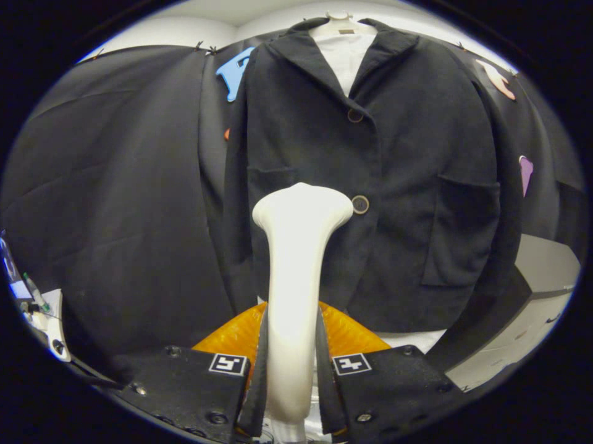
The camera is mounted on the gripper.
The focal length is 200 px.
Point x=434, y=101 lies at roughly 6.2in from the camera.
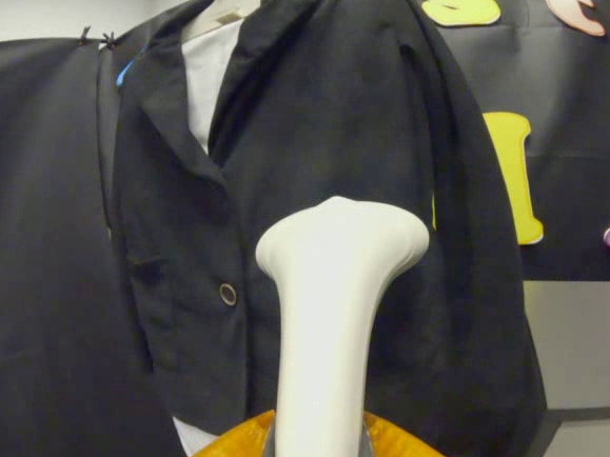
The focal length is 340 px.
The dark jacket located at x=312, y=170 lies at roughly 11.2in from the camera.
